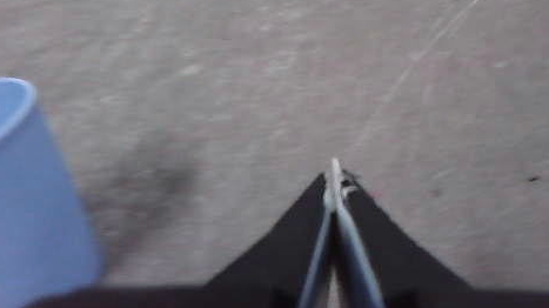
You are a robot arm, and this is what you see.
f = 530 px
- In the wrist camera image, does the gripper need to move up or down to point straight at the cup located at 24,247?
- Down.
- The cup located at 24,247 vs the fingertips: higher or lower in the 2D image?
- Lower.
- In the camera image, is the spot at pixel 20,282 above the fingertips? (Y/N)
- N.
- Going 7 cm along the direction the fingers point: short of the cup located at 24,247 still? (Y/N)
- Y.
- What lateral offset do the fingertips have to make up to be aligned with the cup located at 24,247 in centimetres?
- 14.2 cm to the left.
